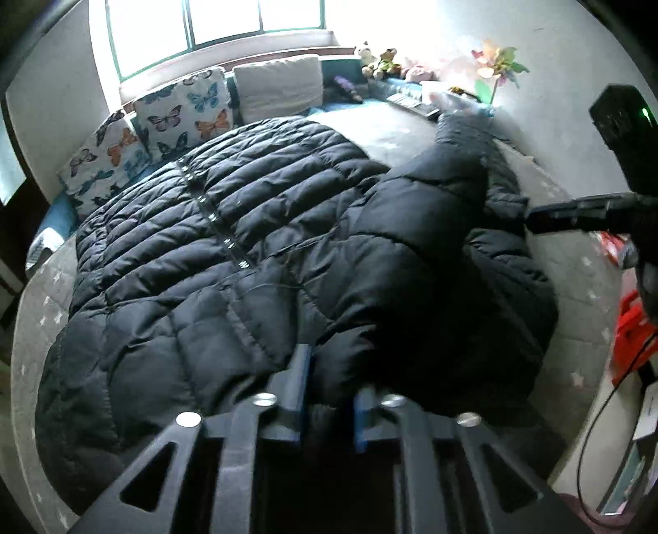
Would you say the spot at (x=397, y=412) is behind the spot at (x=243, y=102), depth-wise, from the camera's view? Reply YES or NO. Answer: NO
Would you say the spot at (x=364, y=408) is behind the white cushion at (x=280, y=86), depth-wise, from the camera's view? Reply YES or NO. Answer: NO
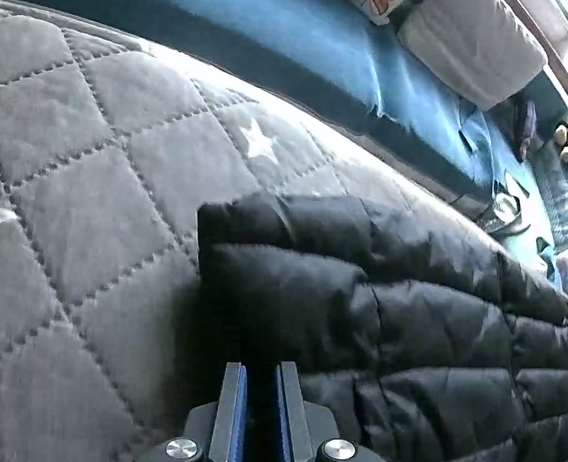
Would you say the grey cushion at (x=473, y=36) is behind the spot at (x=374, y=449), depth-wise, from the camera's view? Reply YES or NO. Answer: YES
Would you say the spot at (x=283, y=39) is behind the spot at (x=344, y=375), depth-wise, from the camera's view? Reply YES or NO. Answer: YES
